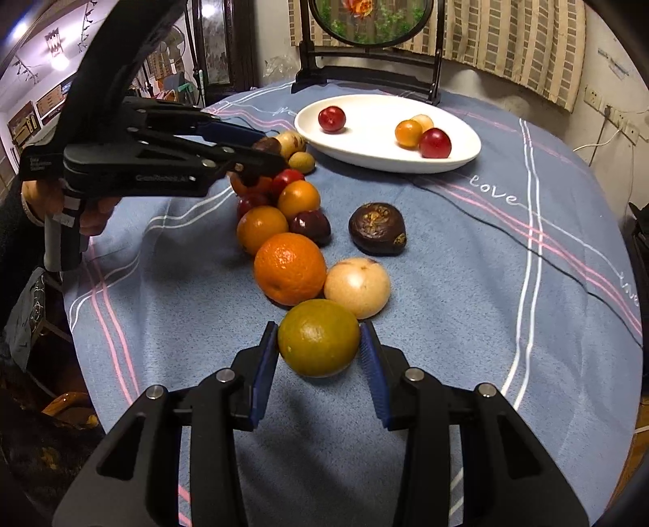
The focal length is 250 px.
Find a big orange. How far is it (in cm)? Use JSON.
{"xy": [289, 264], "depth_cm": 14.1}
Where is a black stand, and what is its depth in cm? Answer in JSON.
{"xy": [309, 76], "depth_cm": 53.3}
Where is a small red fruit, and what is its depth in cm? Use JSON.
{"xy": [332, 118], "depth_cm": 29.2}
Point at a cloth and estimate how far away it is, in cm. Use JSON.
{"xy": [514, 288], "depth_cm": 15.5}
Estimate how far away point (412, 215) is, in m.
0.207
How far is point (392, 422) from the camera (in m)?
0.062
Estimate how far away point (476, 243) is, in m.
0.185
